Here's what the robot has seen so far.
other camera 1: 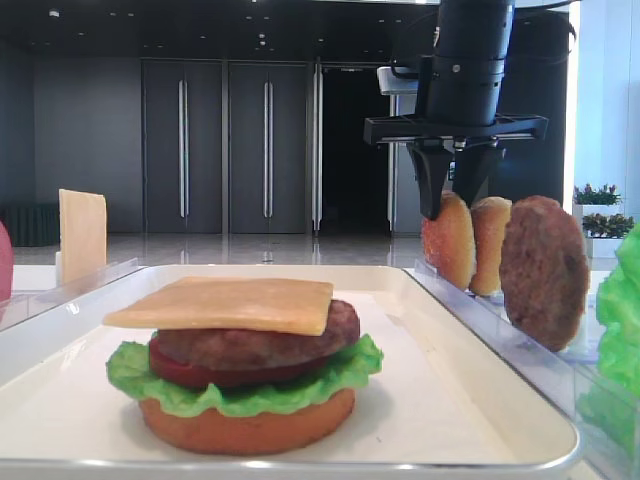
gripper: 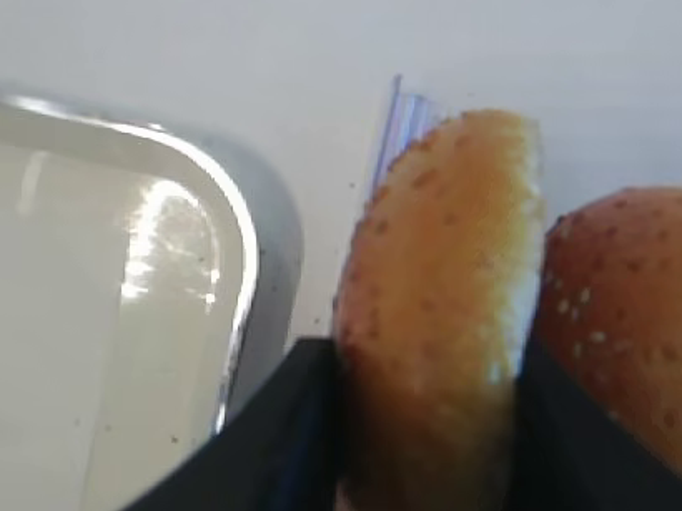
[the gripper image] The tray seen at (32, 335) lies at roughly 7.9 inches from the camera.
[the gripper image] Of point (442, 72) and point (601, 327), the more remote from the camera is point (442, 72).
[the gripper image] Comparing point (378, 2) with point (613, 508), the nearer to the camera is point (613, 508).
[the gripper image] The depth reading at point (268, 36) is 7.7 inches.
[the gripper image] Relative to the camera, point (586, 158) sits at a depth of 7.8 inches.
